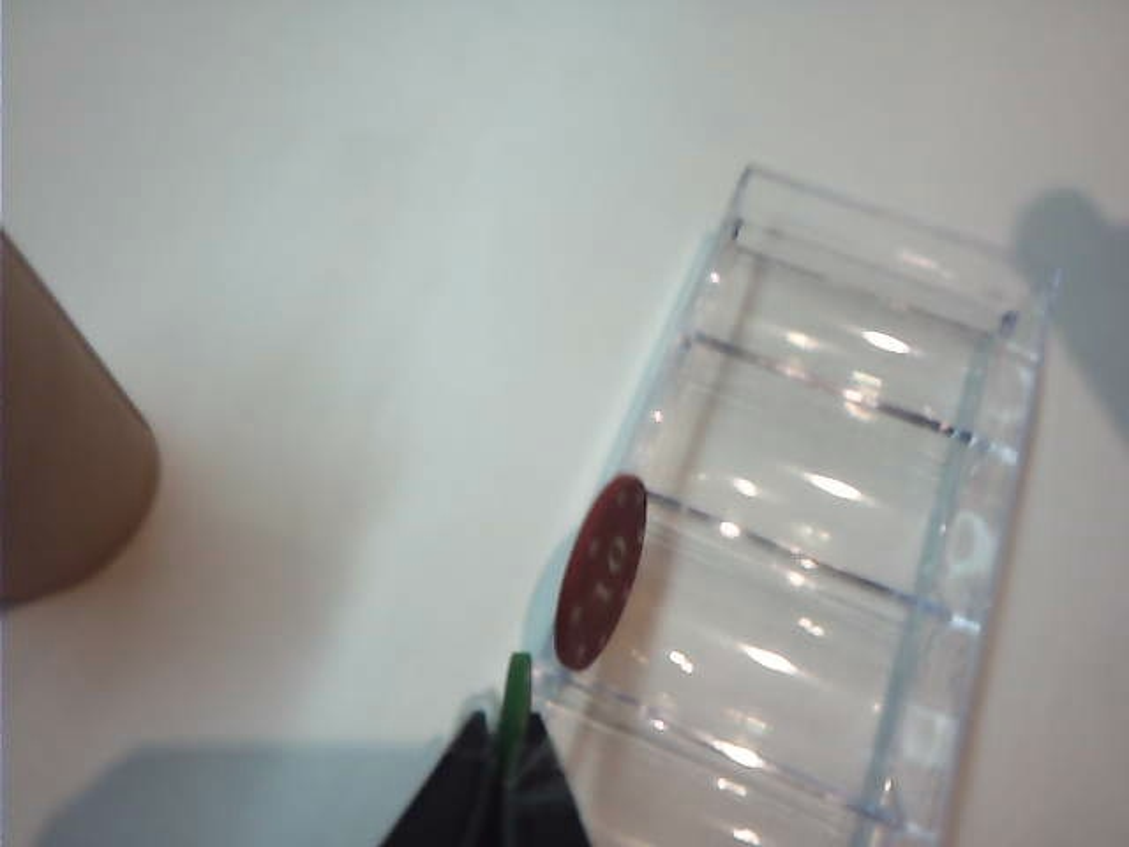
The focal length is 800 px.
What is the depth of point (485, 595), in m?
0.171
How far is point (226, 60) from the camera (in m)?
0.231
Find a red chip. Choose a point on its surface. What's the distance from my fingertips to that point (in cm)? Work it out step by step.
Where the fingertips would meet: pixel (501, 746), depth ≈ 9.5 cm
Red chip: pixel (609, 542), depth ≈ 15.0 cm
Ahead = object depth - fingertip depth = 15.0 - 9.5 = 5.5 cm
Right of the fingertips ≈ 1.5 cm
Down from the fingertips ≈ -1.6 cm
Total distance = √(ahead² + right² + down²) = √(5.5² + 1.5² + (-1.6)²) = 5.9 cm
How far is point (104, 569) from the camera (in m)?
0.172
